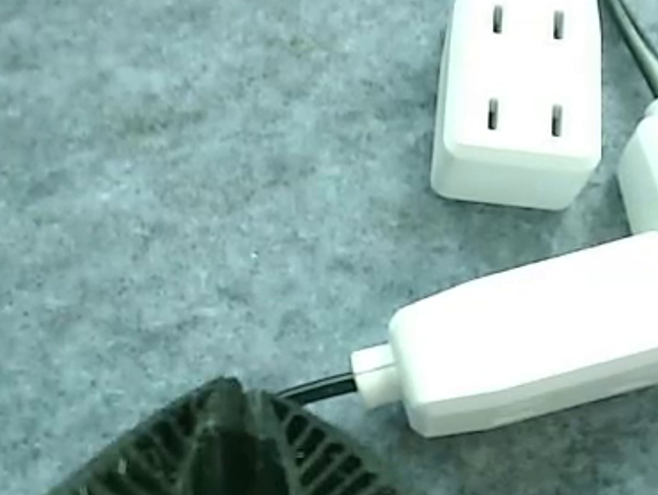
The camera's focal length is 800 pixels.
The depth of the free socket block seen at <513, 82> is 15.5 centimetres.
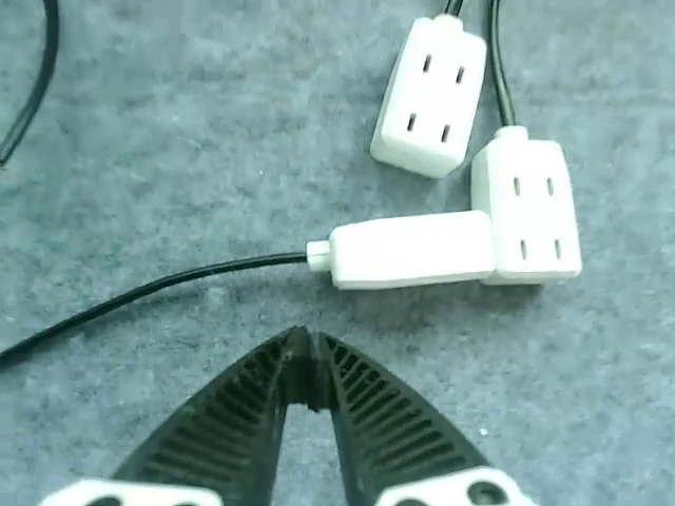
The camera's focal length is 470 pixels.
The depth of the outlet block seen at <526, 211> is 15.5 centimetres.
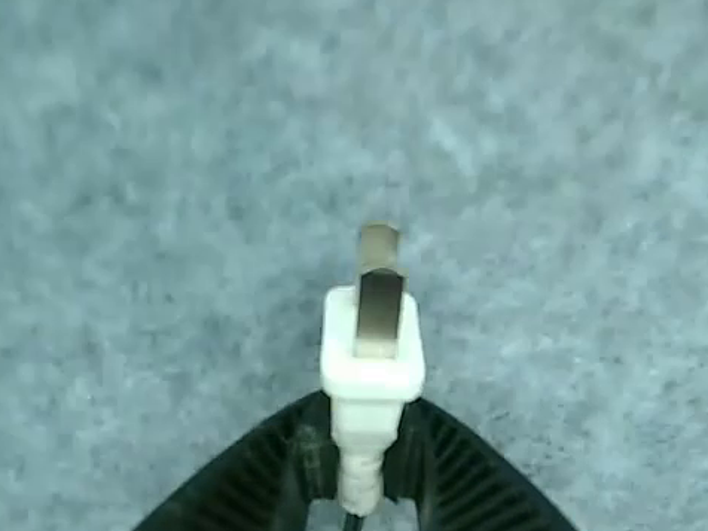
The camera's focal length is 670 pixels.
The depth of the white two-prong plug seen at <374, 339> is 9.3 centimetres.
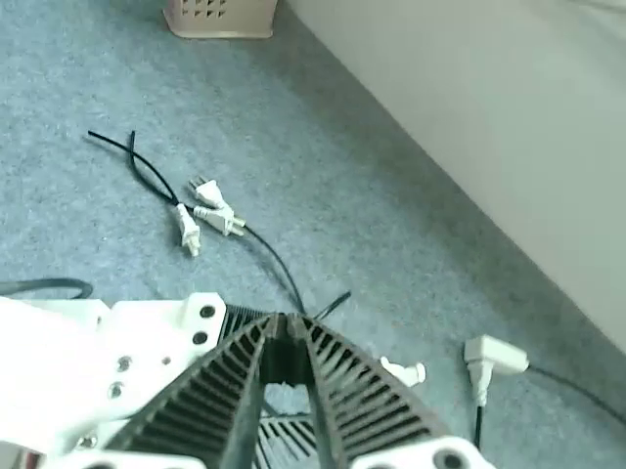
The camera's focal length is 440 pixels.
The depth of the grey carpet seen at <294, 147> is 51.8 centimetres.
